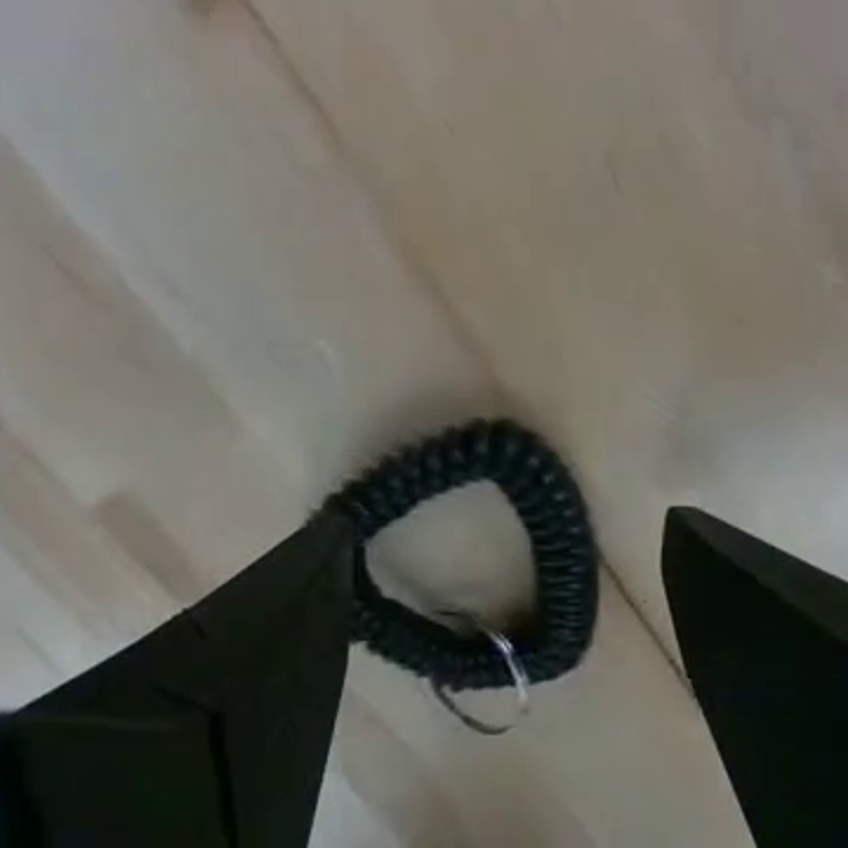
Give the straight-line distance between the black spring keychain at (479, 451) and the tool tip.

About 18 millimeters.

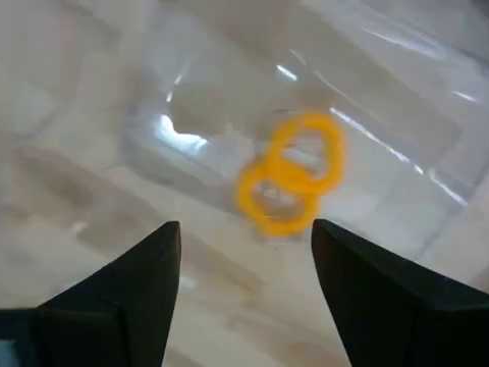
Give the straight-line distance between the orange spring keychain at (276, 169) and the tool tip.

About 120 millimeters.

